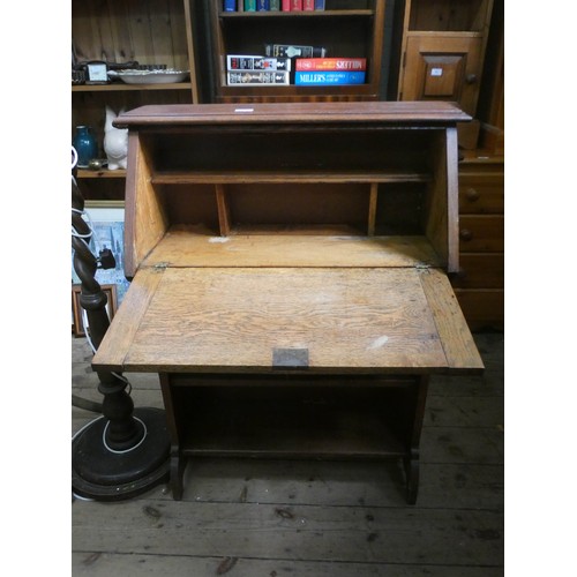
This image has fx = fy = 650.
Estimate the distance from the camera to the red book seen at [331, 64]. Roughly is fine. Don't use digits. Seven feet.
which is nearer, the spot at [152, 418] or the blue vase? The spot at [152, 418].
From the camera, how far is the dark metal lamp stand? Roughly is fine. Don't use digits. Six feet.
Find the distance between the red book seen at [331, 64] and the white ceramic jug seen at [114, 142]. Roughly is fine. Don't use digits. Three feet.
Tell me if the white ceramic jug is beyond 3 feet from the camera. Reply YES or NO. YES.
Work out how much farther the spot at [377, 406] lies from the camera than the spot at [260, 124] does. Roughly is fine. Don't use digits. One foot.
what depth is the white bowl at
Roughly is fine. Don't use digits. Seven feet.
